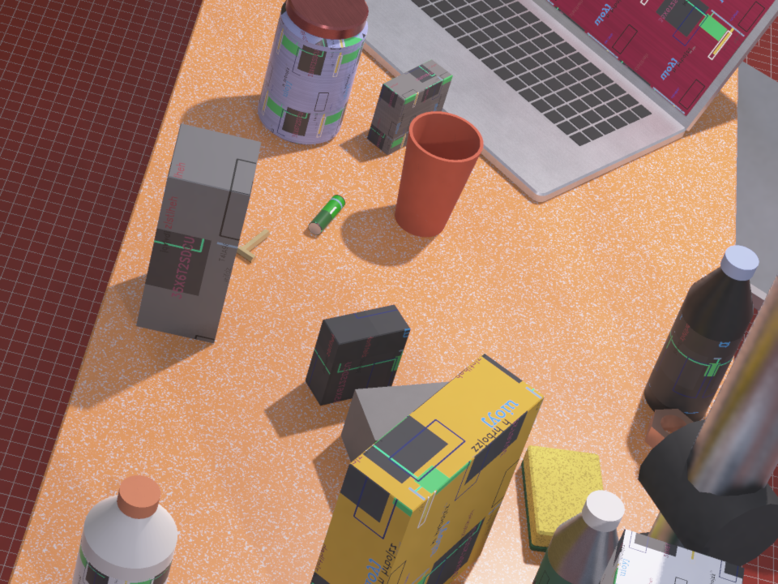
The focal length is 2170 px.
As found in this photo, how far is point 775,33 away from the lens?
3976 mm

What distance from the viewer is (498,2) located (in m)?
2.334

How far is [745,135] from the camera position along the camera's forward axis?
2.951 m

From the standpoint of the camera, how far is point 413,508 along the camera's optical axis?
5.066 feet

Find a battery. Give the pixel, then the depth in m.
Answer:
(327, 214), 2.025 m

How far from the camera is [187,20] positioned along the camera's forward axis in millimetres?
3608

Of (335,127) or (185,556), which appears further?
(335,127)

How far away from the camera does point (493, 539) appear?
1805mm

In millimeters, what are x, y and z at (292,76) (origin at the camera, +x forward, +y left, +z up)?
(2052, 91, 204)

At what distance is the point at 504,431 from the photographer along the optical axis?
1.620 meters

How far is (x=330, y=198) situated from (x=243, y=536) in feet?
1.415

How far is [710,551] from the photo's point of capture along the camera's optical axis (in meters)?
1.658

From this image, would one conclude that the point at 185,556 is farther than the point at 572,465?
No

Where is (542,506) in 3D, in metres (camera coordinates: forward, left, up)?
(1.810, -0.128, -0.179)

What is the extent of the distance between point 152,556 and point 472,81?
0.811 meters

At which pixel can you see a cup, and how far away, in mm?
(435, 170), 1986 mm

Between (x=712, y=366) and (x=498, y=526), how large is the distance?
24.7cm

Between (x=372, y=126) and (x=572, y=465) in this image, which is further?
(x=372, y=126)

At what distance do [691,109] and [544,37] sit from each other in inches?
7.07
